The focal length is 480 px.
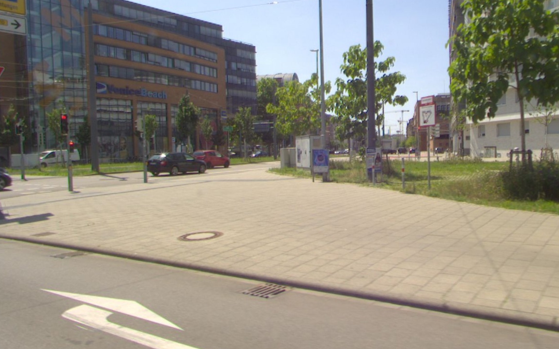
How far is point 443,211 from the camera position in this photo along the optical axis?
9.59 meters

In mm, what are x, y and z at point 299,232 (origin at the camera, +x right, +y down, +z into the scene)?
(373, 979, 8370)

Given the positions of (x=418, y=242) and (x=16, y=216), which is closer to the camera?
(x=418, y=242)

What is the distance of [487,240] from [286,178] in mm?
14944

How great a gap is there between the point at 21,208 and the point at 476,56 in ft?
43.4

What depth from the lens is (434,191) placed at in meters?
12.8

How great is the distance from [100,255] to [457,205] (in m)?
7.28

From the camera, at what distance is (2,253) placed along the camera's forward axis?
8.46m

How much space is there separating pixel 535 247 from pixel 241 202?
7.97 metres

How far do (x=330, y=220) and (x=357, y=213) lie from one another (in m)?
0.90

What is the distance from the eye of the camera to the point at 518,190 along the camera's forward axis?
35.8 feet

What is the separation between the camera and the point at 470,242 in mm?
6809

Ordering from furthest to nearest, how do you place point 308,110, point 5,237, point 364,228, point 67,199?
point 308,110 → point 67,199 → point 5,237 → point 364,228

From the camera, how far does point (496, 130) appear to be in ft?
158

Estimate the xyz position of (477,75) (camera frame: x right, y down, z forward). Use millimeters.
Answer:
(5695, -2737, 13002)

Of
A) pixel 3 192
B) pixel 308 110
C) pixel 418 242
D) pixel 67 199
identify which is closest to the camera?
pixel 418 242

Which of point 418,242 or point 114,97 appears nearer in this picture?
point 418,242

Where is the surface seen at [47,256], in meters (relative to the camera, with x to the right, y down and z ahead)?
(-3.55, 1.22, 7.99)

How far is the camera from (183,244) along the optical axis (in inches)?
319

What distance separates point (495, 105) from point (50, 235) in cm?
1025

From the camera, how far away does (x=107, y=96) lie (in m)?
83.0

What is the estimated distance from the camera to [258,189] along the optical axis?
16.7 metres
